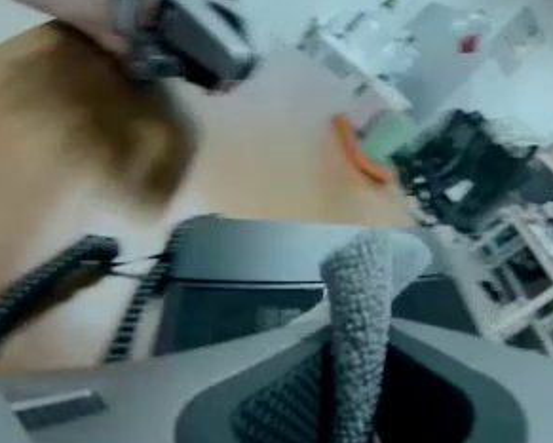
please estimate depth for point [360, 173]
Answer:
Approx. 1.5ft
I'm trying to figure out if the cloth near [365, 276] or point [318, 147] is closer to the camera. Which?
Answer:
The cloth near [365, 276]
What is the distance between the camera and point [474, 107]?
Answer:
Approx. 7.8ft
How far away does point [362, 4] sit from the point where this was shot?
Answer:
Approx. 6.1ft
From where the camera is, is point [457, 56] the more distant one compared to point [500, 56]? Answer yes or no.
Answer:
No
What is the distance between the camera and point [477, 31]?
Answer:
Approx. 4.8ft
